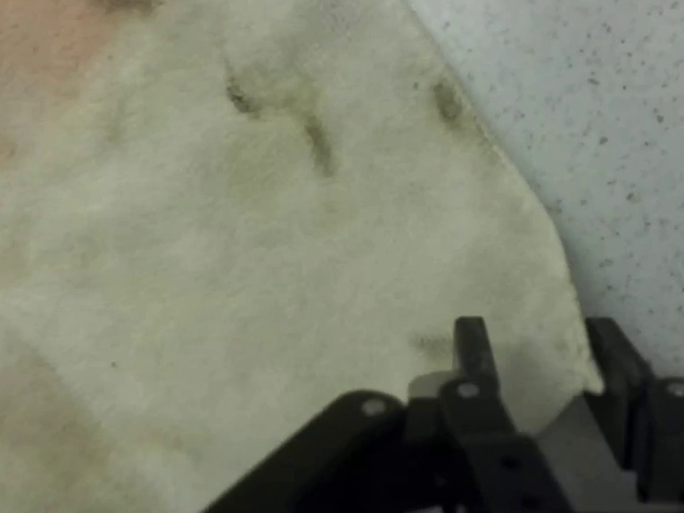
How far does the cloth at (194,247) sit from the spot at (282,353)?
4.1 centimetres

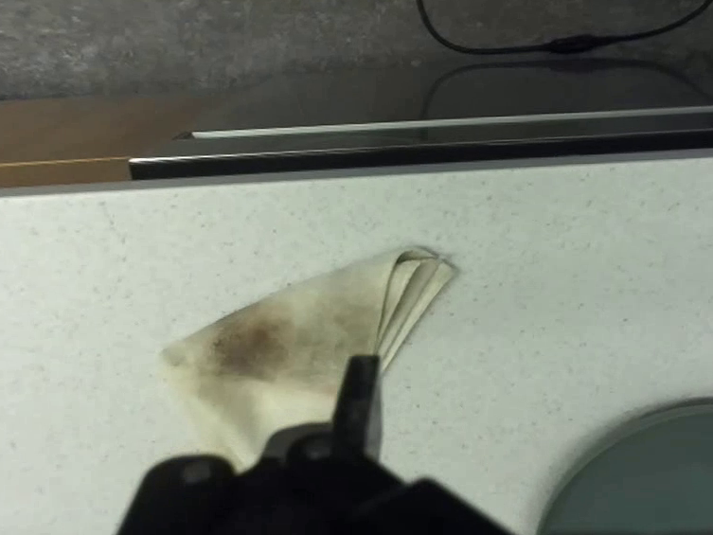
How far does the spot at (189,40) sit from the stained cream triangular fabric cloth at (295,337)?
97.7 centimetres

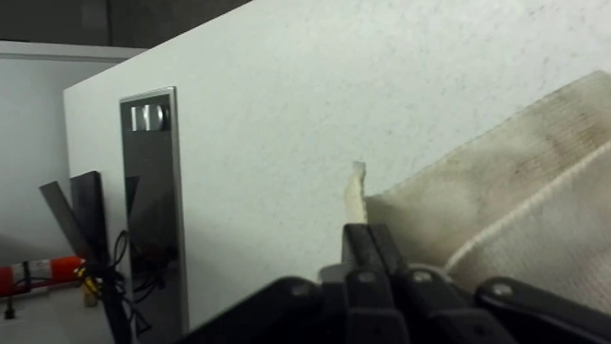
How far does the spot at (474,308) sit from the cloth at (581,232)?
7.9 centimetres

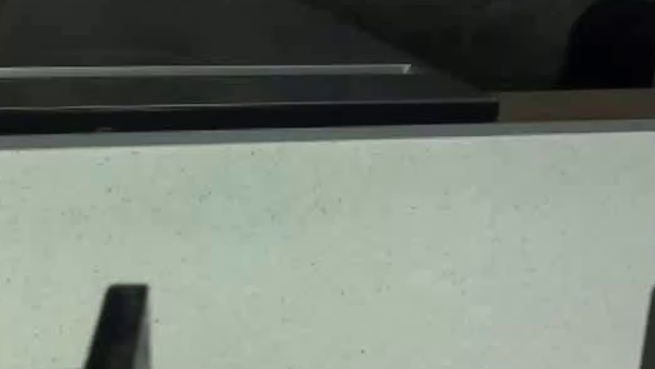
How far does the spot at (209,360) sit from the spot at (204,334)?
2.0 centimetres

